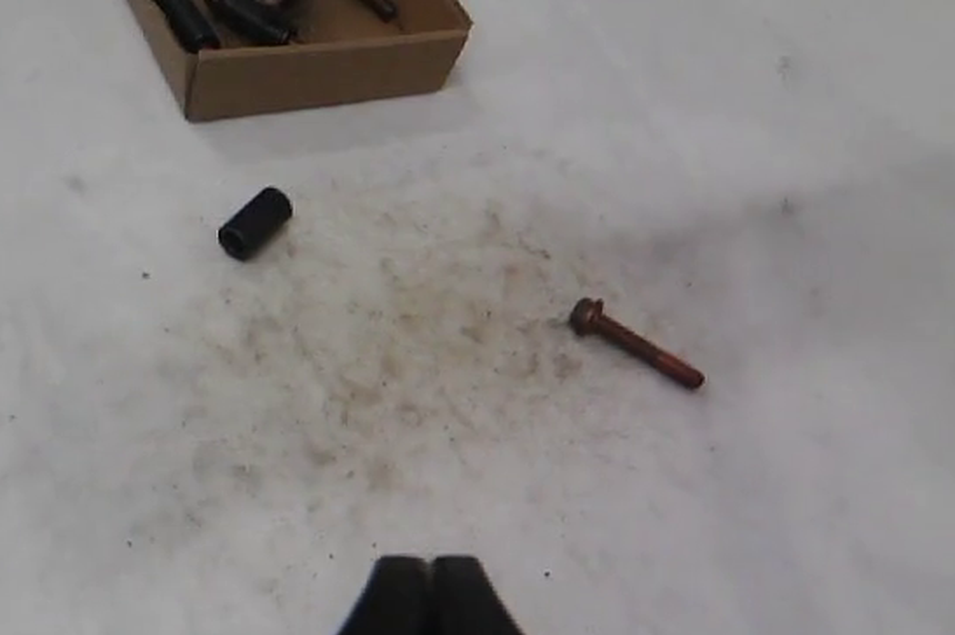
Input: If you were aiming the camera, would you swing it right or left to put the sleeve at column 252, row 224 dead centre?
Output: left
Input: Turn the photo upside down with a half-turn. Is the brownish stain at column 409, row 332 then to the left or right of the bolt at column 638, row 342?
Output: right
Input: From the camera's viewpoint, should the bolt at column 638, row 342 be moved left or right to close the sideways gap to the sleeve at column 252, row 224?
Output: left
